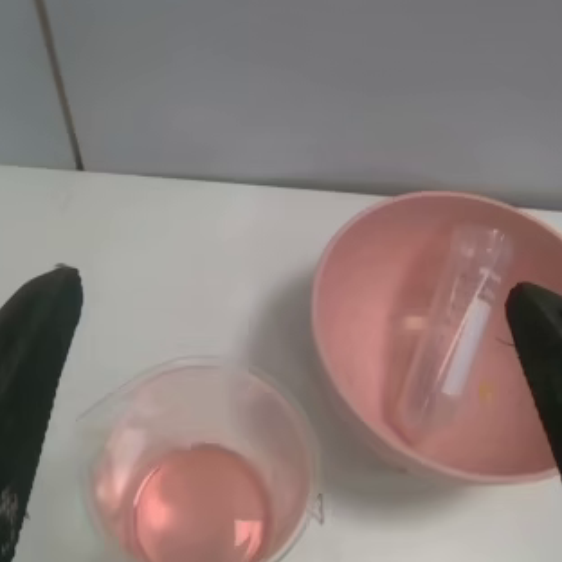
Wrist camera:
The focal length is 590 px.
(1) What's the range from the camera to the pink bowl in millimetres?
Solution: 320mm
(2) Compute the depth of the emptied test tube in camera coordinates. In millimetres, please.
Solution: 313mm
(3) Give an estimate of the overall length of the emptied test tube. In millimetres, please.
Solution: 120mm
(4) Any idea how wide the emptied test tube is in millimetres?
Solution: 29mm
